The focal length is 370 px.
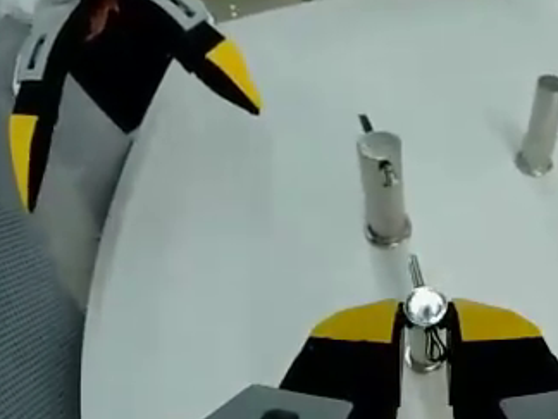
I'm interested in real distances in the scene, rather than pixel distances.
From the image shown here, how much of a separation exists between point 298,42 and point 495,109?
0.806ft

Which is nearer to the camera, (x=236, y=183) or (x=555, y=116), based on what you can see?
(x=555, y=116)

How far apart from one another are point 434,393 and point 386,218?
8.9 cm

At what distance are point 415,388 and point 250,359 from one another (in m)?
0.08

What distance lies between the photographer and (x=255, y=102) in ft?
0.68

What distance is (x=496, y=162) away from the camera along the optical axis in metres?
0.20

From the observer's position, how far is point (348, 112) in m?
0.28

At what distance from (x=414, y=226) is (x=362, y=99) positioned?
13.8 cm

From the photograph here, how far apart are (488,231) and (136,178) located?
0.27 metres

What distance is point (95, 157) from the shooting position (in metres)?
0.31

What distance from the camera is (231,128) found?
0.31 meters

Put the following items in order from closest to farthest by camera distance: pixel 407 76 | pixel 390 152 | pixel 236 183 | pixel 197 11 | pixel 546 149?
pixel 390 152
pixel 546 149
pixel 197 11
pixel 236 183
pixel 407 76

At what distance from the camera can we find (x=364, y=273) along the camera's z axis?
187 millimetres

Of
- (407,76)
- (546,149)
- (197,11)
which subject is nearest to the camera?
(546,149)

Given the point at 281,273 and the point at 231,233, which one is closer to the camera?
the point at 281,273

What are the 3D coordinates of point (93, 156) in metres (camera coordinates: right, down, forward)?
(-0.177, -0.038, 0.310)

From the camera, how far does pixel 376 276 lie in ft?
0.60

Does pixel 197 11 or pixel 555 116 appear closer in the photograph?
pixel 555 116

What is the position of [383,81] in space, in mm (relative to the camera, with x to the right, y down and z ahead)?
(89, -112, 297)

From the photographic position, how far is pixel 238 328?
0.19 m

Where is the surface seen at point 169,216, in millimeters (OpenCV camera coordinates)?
(-80, 7, 257)

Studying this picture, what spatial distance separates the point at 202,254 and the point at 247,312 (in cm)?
5.2

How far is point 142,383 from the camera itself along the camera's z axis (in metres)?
0.18
